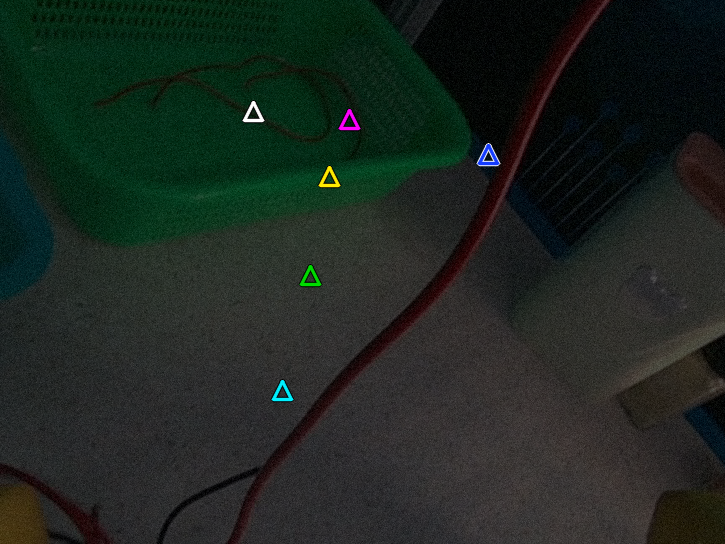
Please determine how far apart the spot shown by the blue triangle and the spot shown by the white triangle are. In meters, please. 0.332 m
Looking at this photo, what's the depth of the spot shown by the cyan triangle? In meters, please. 0.439 m
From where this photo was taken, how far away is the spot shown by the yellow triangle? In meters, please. 0.446 m
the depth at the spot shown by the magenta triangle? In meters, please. 0.663 m
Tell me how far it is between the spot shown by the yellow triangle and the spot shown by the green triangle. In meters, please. 0.102 m
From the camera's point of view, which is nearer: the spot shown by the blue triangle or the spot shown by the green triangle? The spot shown by the green triangle
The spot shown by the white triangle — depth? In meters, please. 0.604 m
